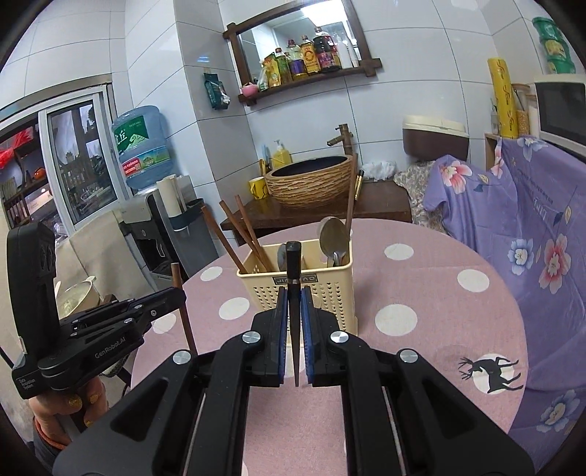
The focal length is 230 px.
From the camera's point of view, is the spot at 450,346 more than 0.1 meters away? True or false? True.
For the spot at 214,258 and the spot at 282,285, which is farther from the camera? The spot at 214,258.
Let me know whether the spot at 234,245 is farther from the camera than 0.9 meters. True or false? True.
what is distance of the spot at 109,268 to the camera 0.862 meters.
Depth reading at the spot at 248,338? 0.073 meters.
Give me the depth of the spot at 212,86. 0.849 meters.
